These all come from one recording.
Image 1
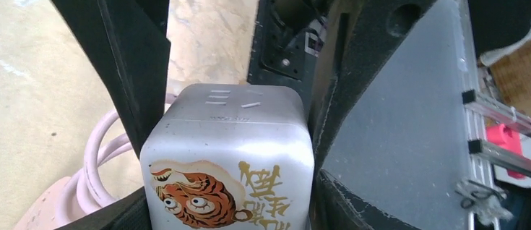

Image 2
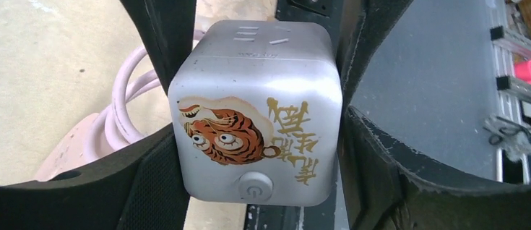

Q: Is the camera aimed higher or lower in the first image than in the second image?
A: higher
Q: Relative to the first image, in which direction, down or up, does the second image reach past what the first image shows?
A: down
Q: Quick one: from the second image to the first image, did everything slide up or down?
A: down
